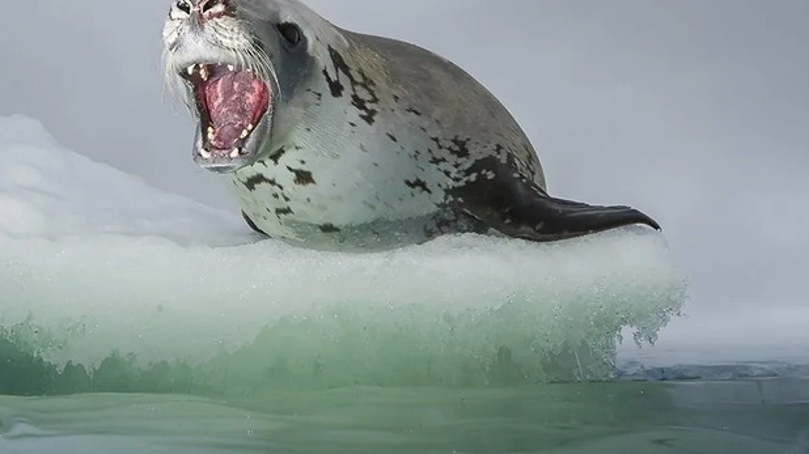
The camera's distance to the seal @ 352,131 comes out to 2.20 metres.
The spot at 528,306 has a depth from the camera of 1.94 metres.
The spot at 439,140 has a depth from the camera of 2.31 metres.
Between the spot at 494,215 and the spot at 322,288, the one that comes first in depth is the spot at 322,288.
